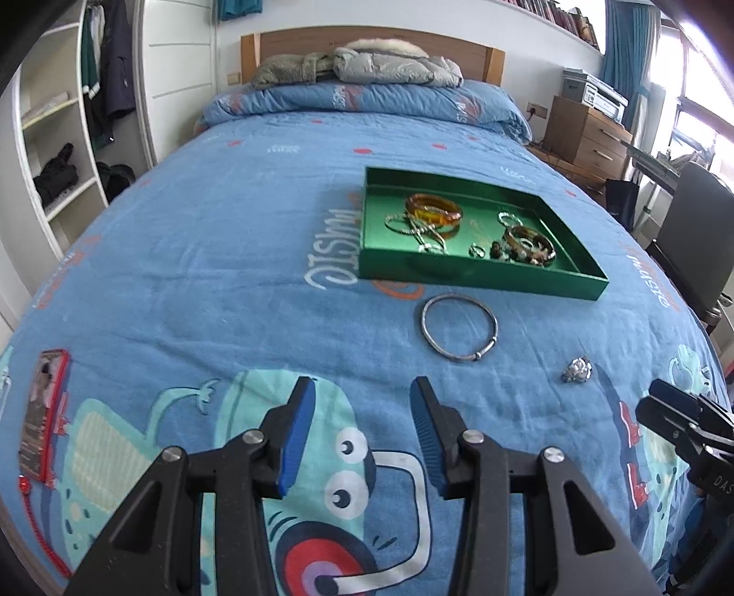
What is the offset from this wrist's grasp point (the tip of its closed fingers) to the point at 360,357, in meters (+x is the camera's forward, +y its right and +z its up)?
(0.076, -0.002, -0.001)

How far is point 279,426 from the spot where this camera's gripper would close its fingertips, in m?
0.055

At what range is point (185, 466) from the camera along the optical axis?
0.198 ft

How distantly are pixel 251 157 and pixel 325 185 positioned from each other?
0.262 meters

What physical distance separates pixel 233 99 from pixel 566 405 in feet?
4.769

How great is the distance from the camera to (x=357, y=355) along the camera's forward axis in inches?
8.15

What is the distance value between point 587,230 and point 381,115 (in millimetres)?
920

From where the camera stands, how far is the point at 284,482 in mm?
66

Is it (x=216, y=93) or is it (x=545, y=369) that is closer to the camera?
(x=545, y=369)

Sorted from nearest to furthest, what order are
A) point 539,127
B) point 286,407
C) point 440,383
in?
point 286,407 → point 440,383 → point 539,127

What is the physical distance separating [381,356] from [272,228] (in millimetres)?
207

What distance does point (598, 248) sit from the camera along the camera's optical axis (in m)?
0.364

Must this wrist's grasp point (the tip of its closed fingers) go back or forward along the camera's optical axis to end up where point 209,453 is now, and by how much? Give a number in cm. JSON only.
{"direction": "back", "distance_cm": 5.9}

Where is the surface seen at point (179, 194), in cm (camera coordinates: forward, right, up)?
(40.5, -33.8, 21.0)

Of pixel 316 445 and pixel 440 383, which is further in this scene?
pixel 440 383

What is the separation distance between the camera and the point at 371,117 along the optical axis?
0.921 m

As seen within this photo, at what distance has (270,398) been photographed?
0.180 m

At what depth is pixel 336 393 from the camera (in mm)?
187

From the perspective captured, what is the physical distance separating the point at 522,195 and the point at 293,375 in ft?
1.453

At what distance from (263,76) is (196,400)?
4.295ft

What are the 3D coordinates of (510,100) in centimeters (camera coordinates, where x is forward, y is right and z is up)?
(109.3, 82.9, 117.4)

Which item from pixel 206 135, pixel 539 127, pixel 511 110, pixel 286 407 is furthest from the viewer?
pixel 539 127

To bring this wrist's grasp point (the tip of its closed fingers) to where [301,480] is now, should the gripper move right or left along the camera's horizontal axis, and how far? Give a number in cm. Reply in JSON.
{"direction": "left", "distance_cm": 3.8}

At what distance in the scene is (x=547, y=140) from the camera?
4.570 feet

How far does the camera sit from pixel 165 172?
52.6 centimetres

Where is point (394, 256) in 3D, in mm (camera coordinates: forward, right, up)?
(239, 27, 45)
